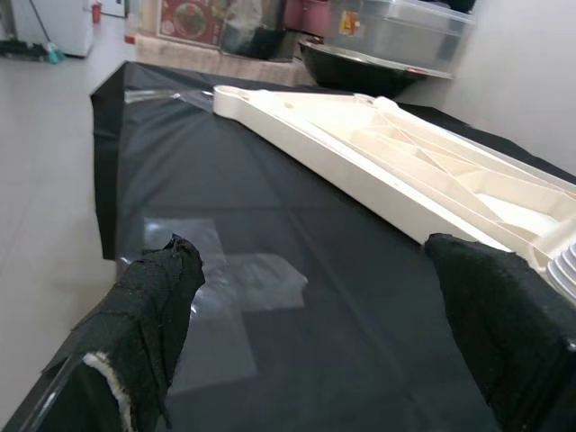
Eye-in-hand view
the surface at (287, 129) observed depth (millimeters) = 504
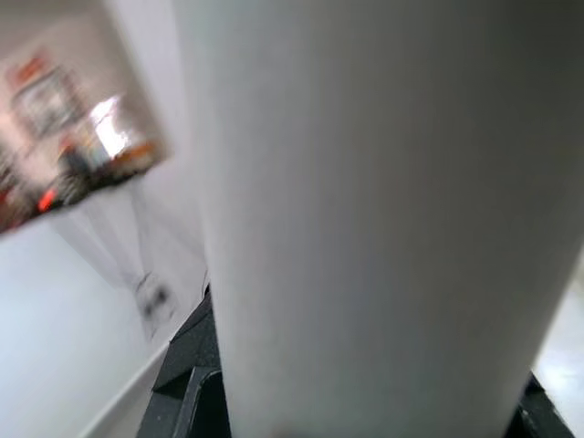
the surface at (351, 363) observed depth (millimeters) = 56
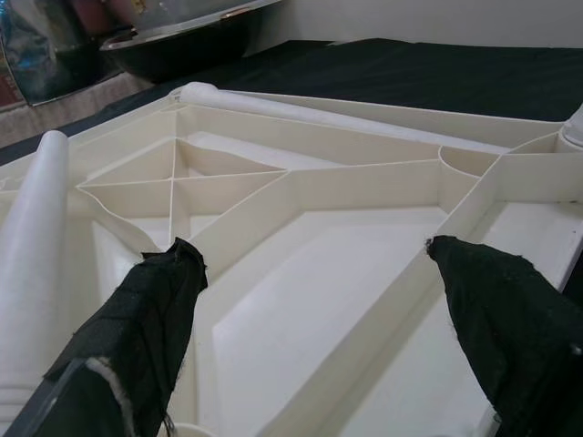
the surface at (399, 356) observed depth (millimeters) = 145
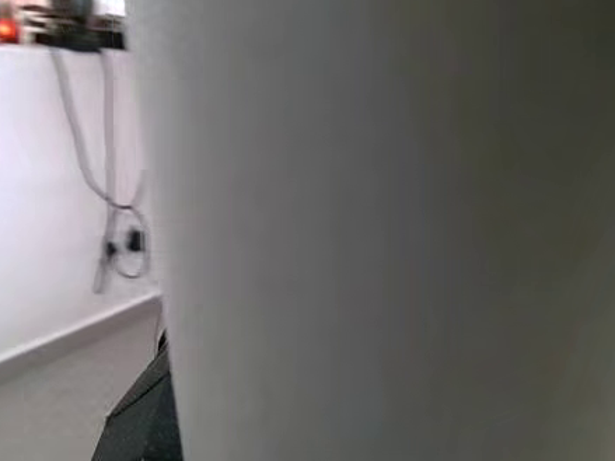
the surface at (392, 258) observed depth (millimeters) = 53
